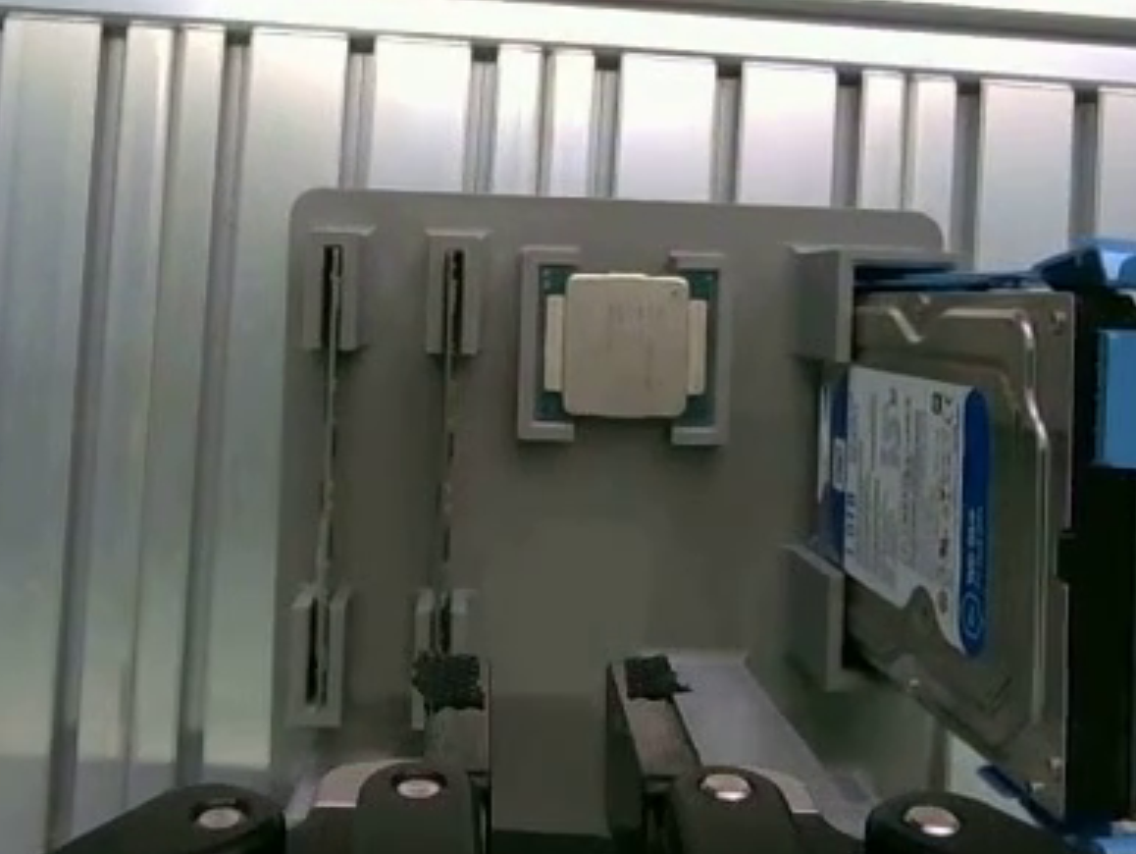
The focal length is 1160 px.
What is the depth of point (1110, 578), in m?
0.219
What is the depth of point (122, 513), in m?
0.368
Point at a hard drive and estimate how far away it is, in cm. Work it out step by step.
Location: (1007, 566)
Edge pixels: (997, 290), (997, 767)
Size in the image = 767 - 290 = 477 px
True size ≈ 10.0 cm
Depth = focal length * true size / size in the image = 1160 * 10.0 / 477 = 24.3 cm
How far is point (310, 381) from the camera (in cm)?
36.2
